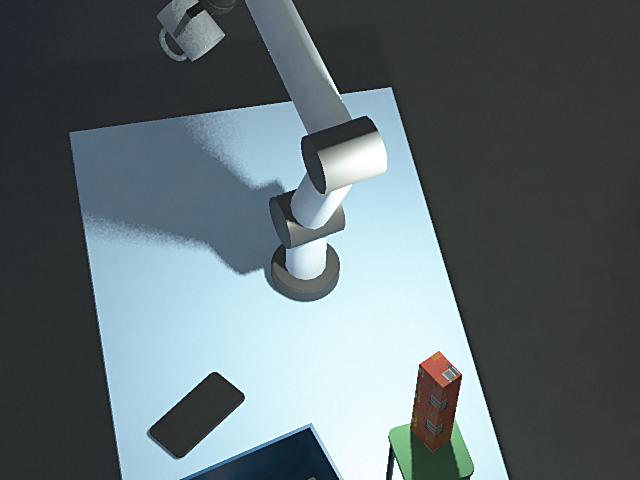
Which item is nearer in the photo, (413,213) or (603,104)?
(413,213)

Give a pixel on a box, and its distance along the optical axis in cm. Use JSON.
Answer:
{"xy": [435, 401], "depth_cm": 229.8}

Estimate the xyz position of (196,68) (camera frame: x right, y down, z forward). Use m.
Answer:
(-0.299, -0.416, 4.023)

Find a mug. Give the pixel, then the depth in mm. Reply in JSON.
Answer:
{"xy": [193, 34], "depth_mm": 3050}

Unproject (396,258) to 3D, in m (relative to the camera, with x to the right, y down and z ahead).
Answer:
(0.136, 0.033, 2.951)

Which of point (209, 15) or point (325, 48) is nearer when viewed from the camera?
point (209, 15)

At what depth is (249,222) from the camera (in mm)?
2988

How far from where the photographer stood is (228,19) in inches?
162.14

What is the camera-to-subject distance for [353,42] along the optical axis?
13.400 ft

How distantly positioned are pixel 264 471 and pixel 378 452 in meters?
0.198

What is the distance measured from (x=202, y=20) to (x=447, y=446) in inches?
40.79

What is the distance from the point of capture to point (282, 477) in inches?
105.94

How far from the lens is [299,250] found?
2809 mm

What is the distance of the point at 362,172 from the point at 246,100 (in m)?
1.555

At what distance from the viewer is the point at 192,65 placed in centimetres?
402.8

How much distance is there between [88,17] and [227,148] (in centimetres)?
116.5

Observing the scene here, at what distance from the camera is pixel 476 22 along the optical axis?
4133 millimetres

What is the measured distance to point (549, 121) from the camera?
3954 mm

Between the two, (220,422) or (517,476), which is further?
(517,476)
